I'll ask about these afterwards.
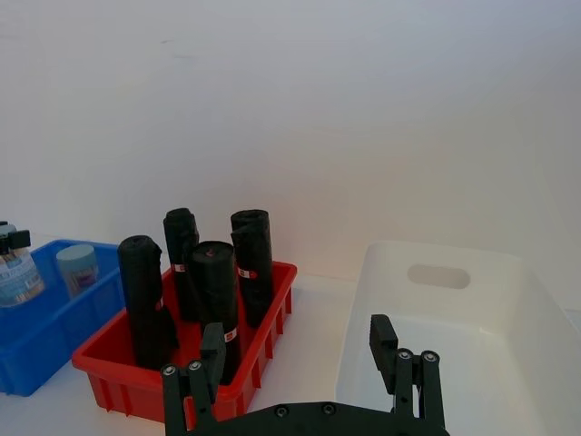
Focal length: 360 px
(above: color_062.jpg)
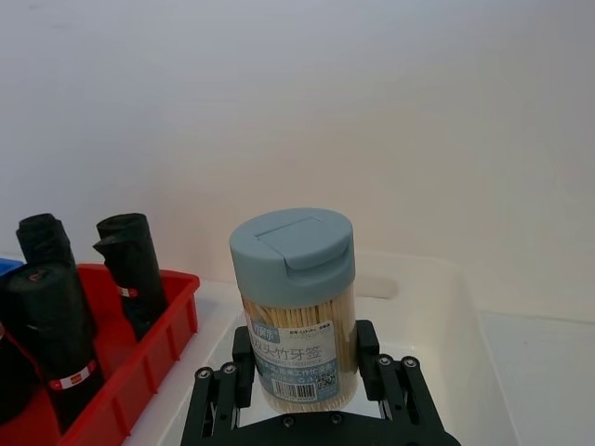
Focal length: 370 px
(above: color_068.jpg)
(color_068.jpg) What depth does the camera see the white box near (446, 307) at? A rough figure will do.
Around 37 cm.
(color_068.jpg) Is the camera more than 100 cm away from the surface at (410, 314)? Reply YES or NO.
NO
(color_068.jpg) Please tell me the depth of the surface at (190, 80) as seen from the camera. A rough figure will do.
Close to 44 cm.
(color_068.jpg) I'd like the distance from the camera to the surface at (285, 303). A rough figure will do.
12 cm from the camera.
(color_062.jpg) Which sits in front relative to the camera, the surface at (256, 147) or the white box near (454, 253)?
I'd say the white box near (454, 253).
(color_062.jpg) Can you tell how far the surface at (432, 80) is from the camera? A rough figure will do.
Roughly 46 cm from the viewpoint.
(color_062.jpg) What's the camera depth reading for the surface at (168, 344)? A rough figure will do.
About 42 cm.
